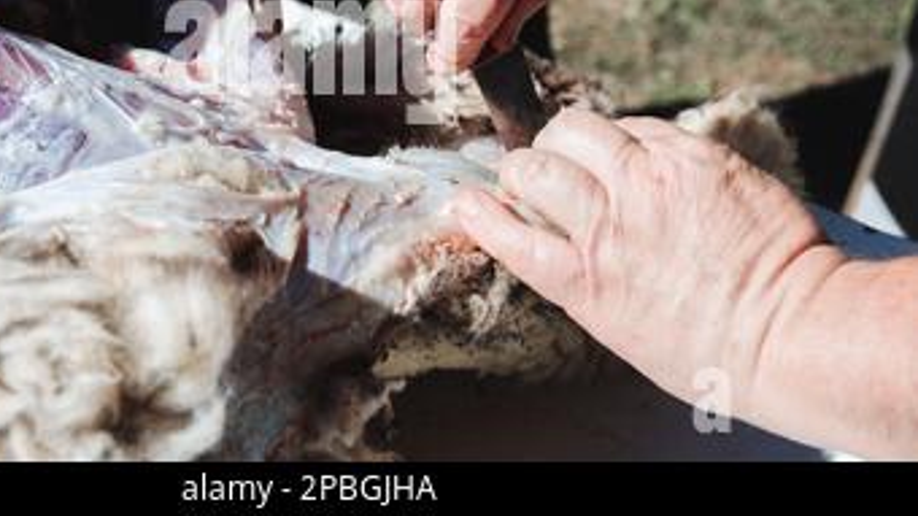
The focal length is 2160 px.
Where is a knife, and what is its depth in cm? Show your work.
Pixel: (511, 98)
Edge pixels: (492, 52), (527, 144)
Apparent size = √((527 - 492)² + (144 - 52)²) = 98 px
Real size ≈ 5.0 cm
Depth = focal length · real size / apparent size = 2160 · 5.0 / 98 = 110.2 cm
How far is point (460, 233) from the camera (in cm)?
99.1
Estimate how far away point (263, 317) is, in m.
0.93
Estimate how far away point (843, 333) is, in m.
0.89
